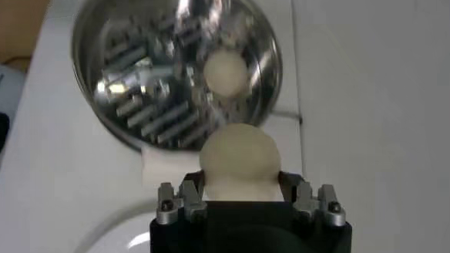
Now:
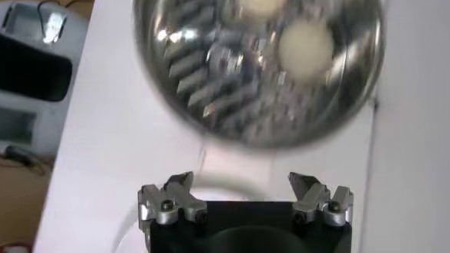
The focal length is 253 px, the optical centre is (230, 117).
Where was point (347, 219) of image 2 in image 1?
on the gripper
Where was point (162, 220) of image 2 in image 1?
on the gripper
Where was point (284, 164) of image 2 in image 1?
hidden
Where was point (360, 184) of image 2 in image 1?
hidden
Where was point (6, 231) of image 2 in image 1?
out of view
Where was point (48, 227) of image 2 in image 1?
out of view
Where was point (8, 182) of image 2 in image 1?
out of view
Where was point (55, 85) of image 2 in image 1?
out of view
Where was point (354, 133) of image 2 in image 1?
hidden
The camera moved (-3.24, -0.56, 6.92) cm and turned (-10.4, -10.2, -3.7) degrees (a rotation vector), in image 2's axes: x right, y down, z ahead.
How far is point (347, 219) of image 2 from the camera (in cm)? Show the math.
Match in image 1: it moves with the camera, so can't triangulate
Estimated depth ≈ 15.2 cm
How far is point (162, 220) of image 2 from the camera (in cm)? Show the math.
Match in image 1: it moves with the camera, so can't triangulate
Estimated depth ≈ 14.0 cm
